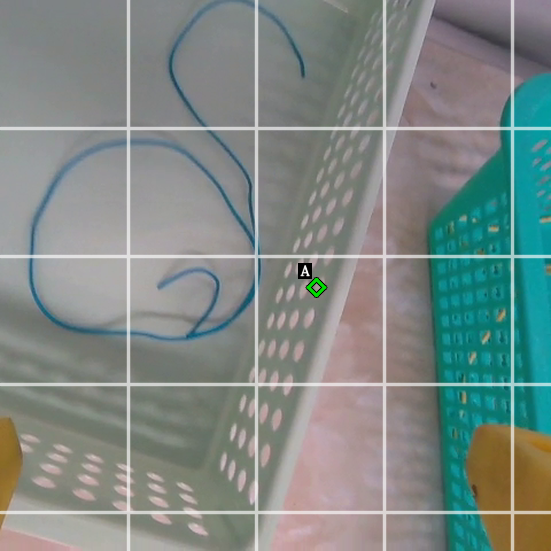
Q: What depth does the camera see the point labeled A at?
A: 7.9 inches
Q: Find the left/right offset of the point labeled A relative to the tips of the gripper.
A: 1.3 inches to the right
